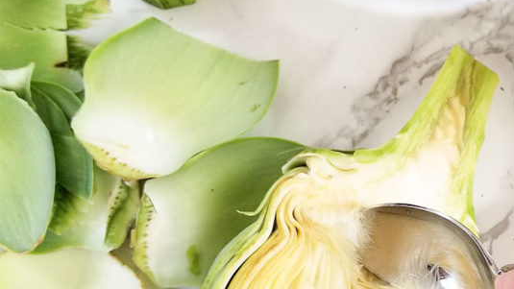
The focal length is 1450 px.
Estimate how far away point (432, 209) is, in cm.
43.7
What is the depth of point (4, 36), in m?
0.451
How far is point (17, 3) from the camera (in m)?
0.453
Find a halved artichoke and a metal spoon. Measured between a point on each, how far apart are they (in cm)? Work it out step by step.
Halved artichoke: at (324, 283), depth ~ 44.6 cm
Metal spoon: at (429, 253), depth ~ 44.1 cm
Offset in the image plane ~ 3.4 cm
Depth offset = 44.6 - 44.1 = 0.5 cm
Distance = sqrt(offset in the image plane**2 + depth offset**2) = sqrt(3.4**2 + 0.5**2) = 3.4 cm
